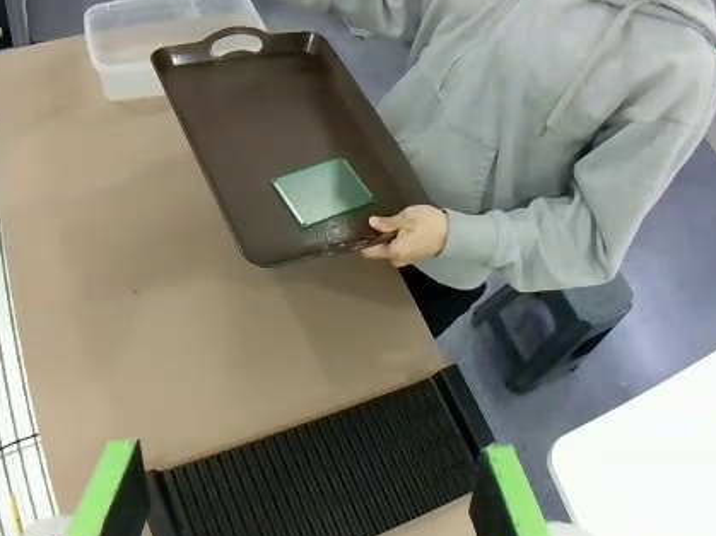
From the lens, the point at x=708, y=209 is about 2778 mm away.
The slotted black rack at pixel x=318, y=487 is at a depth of 760 mm.
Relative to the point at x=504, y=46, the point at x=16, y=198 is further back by 169 mm.
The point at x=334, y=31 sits 2656 mm from the camera.
